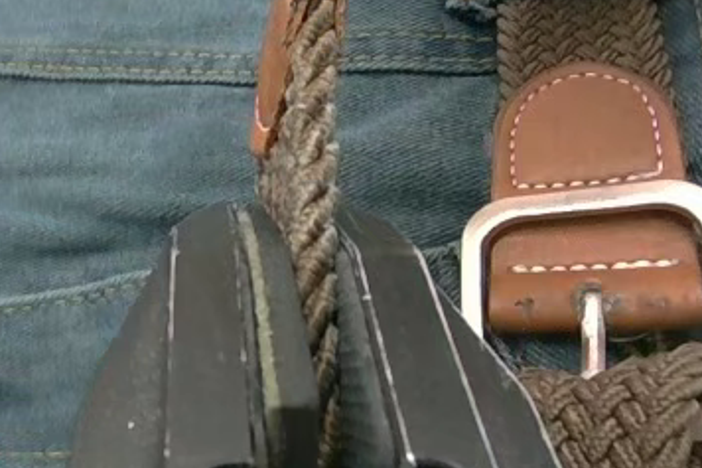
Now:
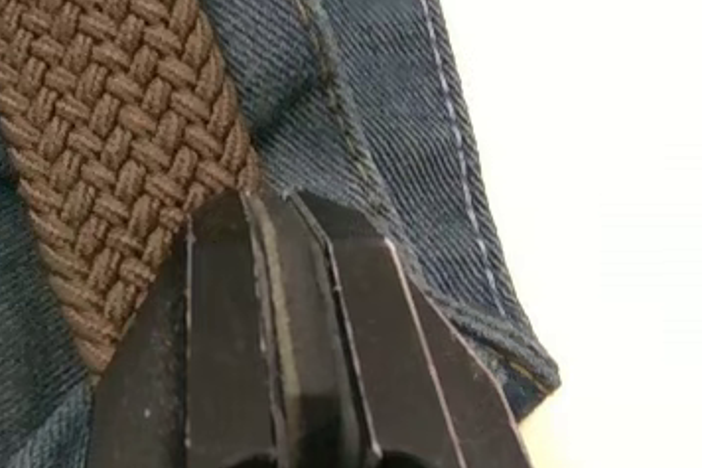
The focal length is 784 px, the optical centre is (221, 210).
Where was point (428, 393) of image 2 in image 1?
on the gripper
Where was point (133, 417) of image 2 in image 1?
on the gripper
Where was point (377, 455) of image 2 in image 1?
on the gripper
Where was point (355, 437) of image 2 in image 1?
on the gripper
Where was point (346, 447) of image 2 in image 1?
on the gripper
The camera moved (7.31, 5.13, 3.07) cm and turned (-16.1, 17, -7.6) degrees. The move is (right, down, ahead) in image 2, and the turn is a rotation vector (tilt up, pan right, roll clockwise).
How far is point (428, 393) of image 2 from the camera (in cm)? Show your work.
In image 1: it moves with the camera, so can't triangulate
Estimated depth ~ 6.1 cm
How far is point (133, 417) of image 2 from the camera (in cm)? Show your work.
In image 1: it moves with the camera, so can't triangulate
Estimated depth ~ 6.1 cm
